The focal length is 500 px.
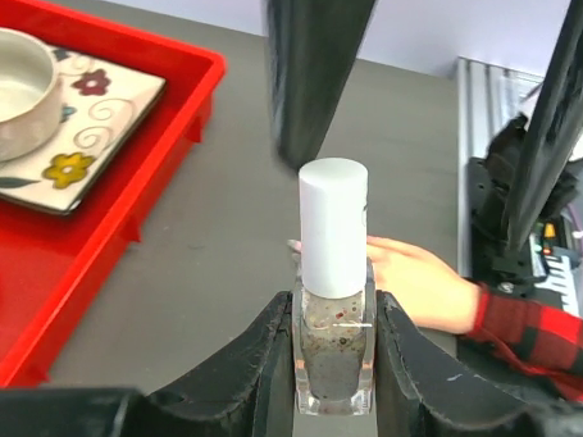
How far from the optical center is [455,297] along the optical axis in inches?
17.44

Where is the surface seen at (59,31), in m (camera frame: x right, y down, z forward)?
(-0.262, -0.212, 0.597)

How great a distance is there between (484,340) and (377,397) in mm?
360

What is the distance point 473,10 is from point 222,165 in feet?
1.356

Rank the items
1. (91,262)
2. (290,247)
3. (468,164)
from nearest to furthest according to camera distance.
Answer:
(91,262) → (290,247) → (468,164)

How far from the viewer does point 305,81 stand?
0.351 ft

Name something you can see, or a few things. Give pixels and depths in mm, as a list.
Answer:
- white cap (332, 221): 110 mm

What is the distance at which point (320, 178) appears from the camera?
0.108 m

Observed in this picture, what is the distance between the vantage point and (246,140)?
1.964 feet

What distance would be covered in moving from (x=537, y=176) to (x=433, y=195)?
1.639ft

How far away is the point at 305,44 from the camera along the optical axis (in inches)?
4.04

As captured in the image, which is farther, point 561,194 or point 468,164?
point 468,164

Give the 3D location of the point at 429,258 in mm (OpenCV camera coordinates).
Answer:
(136, 39, 481)

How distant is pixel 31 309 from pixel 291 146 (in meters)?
0.413

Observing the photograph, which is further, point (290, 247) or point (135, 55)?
point (135, 55)

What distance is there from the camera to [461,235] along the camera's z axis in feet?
1.773

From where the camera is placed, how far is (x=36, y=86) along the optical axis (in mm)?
550

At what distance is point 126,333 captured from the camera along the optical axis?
1.453 ft
